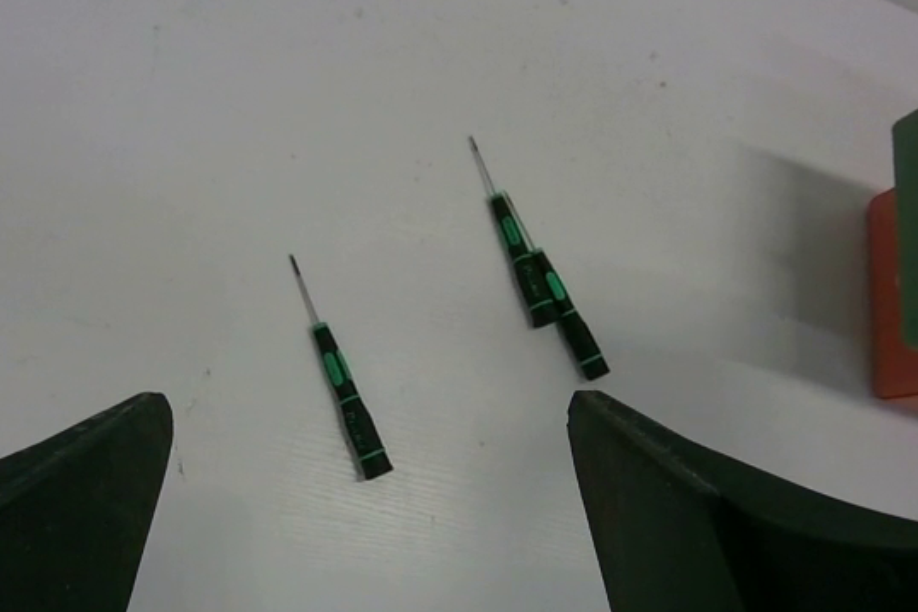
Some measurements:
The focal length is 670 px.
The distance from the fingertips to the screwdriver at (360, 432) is 23.7cm.
